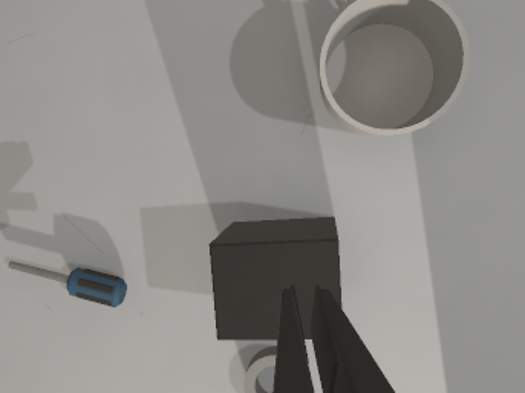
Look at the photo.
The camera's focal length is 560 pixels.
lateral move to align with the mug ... right by 3.6 inches
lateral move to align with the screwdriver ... left by 4.7 inches
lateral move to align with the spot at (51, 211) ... left by 5.9 inches
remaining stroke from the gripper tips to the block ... 5.8 inches
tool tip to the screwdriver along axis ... 8.6 inches
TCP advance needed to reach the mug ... 10.4 inches
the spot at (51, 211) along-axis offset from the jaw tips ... 10.4 inches
